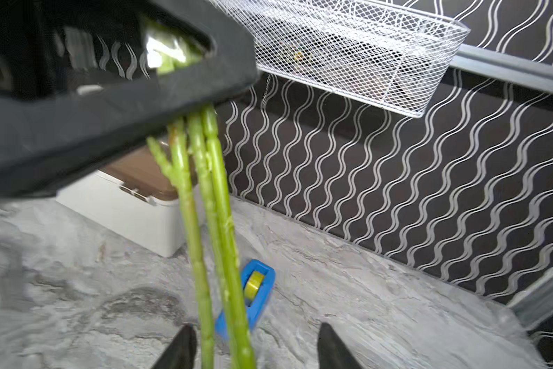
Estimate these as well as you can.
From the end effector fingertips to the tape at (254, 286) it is 279 millimetres.
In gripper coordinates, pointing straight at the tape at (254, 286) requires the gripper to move down.
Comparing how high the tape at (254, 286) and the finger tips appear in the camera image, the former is higher.
